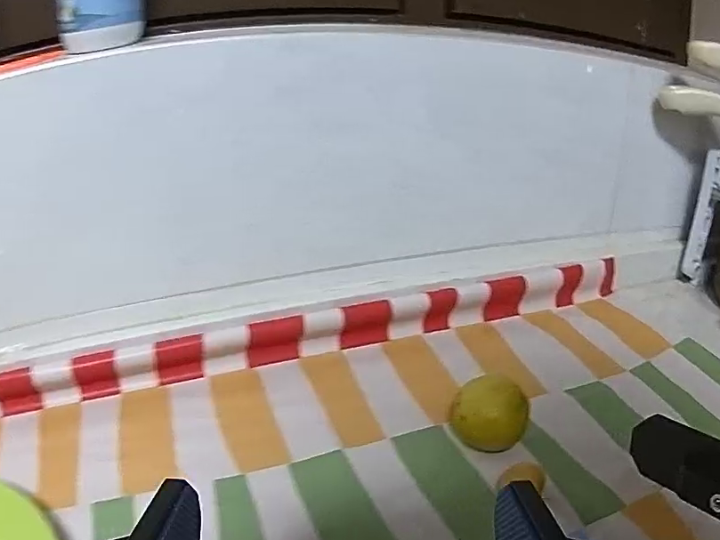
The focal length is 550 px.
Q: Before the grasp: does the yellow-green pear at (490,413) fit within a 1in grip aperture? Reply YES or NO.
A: NO
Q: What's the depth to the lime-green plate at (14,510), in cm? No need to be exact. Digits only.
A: 27
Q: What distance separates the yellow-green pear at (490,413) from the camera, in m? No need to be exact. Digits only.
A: 0.32
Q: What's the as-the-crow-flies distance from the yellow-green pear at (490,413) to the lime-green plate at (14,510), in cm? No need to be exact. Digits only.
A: 30
